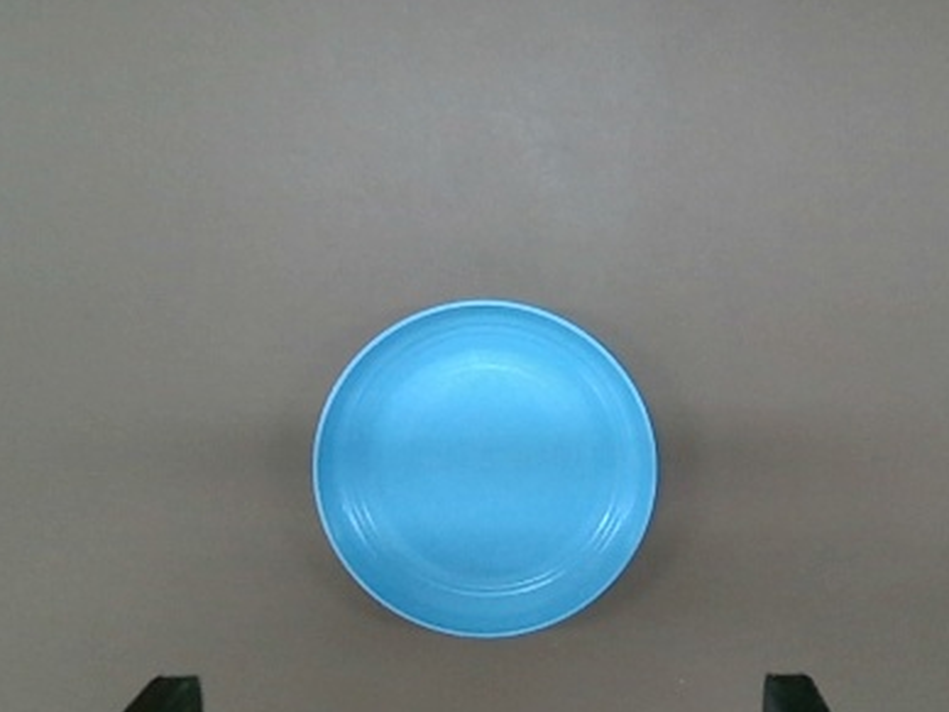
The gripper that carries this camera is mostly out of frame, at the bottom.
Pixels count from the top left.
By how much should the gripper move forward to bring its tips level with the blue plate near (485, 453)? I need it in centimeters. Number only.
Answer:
40
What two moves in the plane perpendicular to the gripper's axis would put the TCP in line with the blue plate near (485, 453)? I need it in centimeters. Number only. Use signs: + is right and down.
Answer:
[-3, 4]
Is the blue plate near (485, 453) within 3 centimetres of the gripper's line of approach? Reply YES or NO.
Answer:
NO
